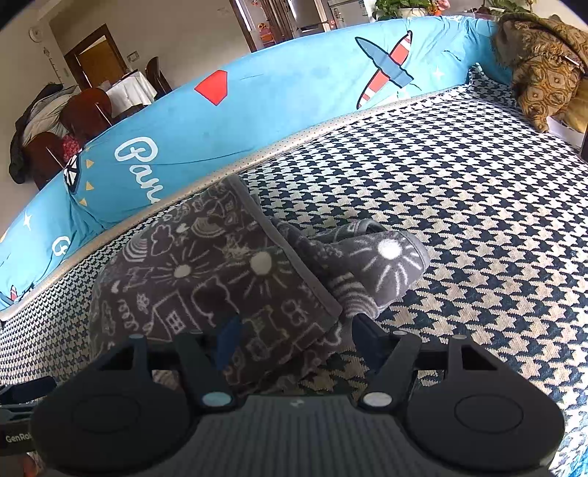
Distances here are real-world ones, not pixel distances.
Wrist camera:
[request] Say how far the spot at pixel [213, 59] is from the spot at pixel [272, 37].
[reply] Around 1261 millimetres, point to point.
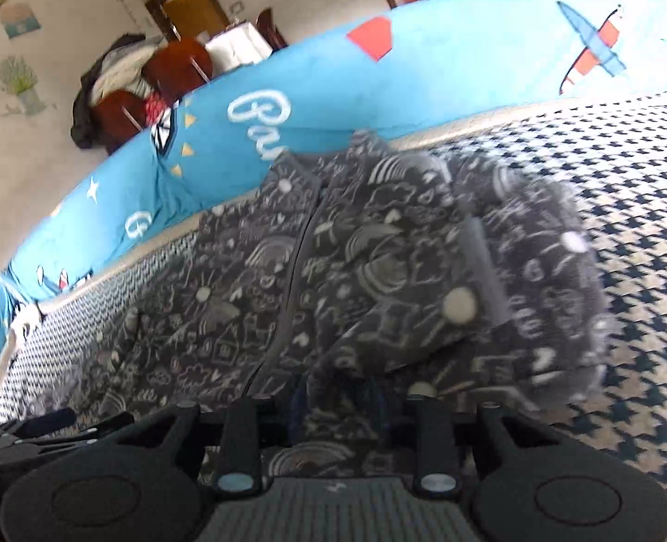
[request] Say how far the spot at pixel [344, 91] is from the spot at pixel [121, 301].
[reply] Around 434 millimetres, point to point.
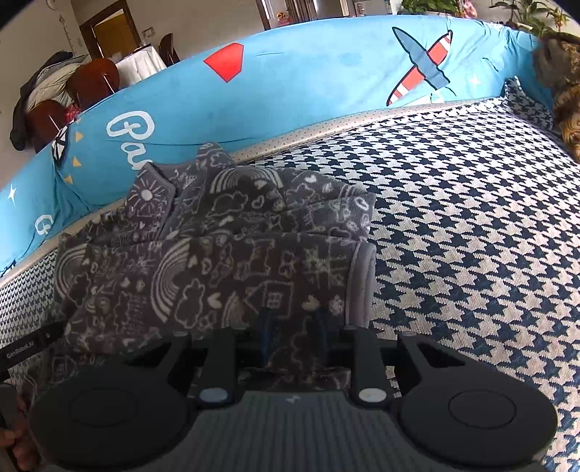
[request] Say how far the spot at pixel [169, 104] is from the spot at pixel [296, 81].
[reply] Around 187 millimetres, point to point.
